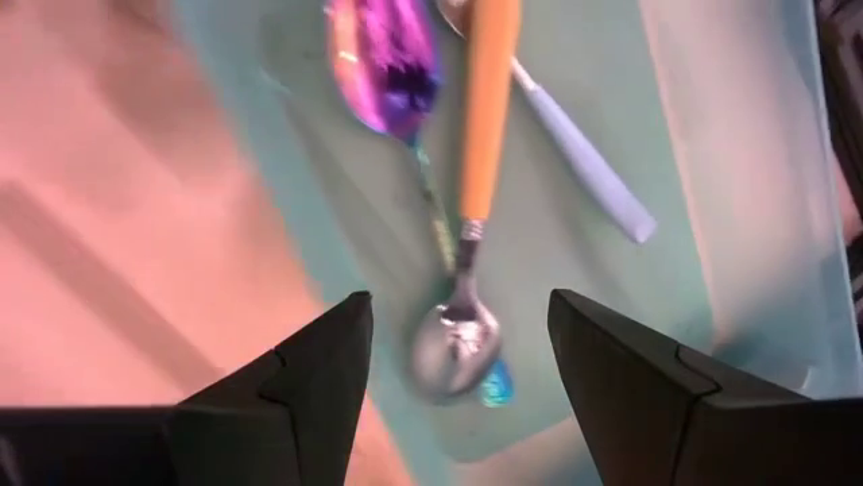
Query: Looking at the image, how far left or right of the fingertips is the iridescent spoon at 384,60 in mm?
Result: 28 mm to the left.
Query: I need to know whether the light blue handle at 622,207 is less than 200 mm from the hand's fingertips.
Result: Yep.
Query: Looking through the gripper camera, what's the vertical distance between the gripper's aim line and the iridescent spoon at 384,60 in mm?
Result: 62 mm up.
Query: What's the z-distance of the iridescent spoon at 384,60 from the camera in mm?
Result: Roughly 174 mm.
